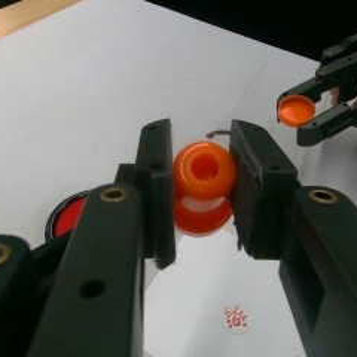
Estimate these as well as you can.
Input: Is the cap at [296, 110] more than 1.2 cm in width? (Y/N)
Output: Y.
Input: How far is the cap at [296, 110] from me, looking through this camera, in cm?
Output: Around 24.7 cm.
